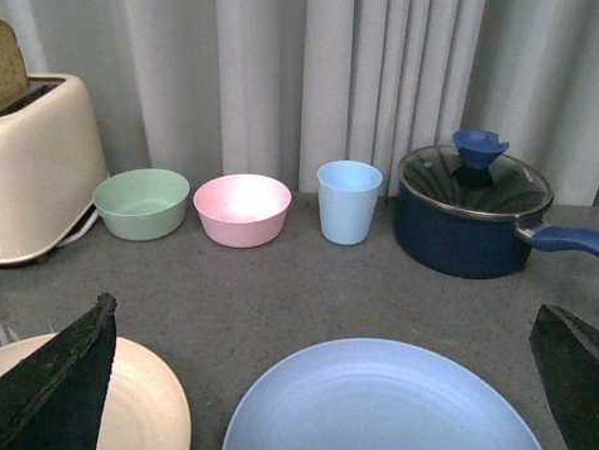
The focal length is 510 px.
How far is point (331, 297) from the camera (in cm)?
52.4
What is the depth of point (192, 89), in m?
0.672
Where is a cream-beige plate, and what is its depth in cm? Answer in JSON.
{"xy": [145, 420], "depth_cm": 38.0}
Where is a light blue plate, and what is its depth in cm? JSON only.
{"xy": [386, 434], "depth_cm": 38.0}
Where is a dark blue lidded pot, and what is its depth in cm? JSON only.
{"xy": [474, 214], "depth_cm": 50.8}
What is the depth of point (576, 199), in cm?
69.0
